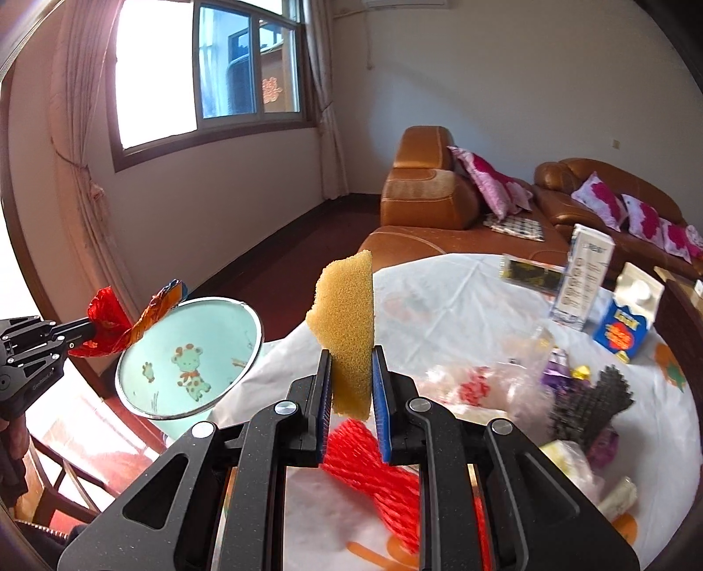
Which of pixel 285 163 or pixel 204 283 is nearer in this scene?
pixel 204 283

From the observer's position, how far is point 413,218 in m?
1.16

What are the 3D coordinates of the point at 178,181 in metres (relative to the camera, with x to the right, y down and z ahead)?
(-0.859, -0.543, 1.101)

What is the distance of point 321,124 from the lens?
7.085ft

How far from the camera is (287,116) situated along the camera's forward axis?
1868mm

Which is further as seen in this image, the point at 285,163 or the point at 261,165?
the point at 285,163

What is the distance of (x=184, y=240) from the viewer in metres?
1.23

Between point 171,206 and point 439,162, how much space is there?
4.474ft

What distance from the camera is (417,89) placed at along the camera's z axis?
1.97 m

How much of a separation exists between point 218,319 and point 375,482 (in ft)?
1.13

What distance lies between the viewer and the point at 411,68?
6.096 feet

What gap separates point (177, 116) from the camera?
39.96 inches

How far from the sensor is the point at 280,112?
1775 mm

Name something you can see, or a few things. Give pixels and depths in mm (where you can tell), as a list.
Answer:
- white cloth (443, 303): 334 mm
- yellow sponge (347, 325): 119 mm
- red net bag (373, 465)
- white box (580, 276): 246 mm
- black brush (588, 403)
- blue milk carton (628, 311)

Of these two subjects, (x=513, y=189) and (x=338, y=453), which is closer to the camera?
(x=338, y=453)

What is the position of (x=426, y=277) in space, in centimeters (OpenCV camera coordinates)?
(11.4, -1.6, 38.0)

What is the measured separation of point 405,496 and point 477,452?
11.1cm

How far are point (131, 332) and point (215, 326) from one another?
0.20 metres
